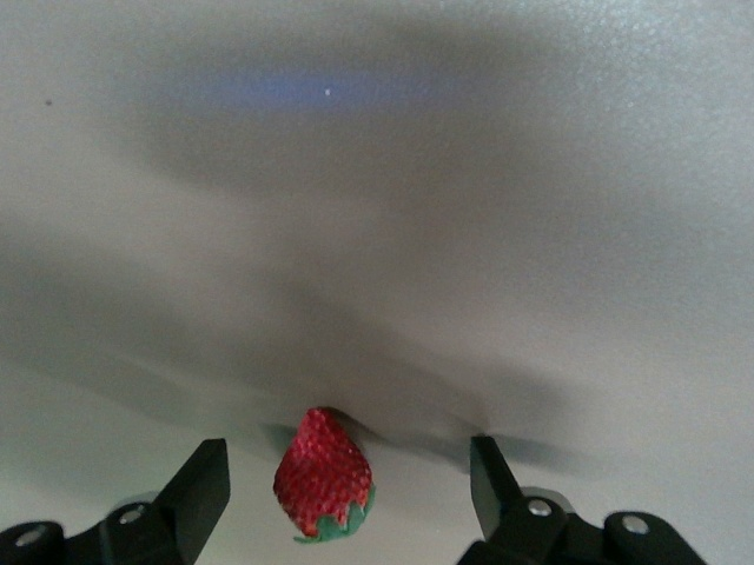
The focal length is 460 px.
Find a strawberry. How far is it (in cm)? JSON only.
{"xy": [323, 487], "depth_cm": 14.2}
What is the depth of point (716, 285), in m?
0.105
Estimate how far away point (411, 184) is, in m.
0.106
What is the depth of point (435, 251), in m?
0.113
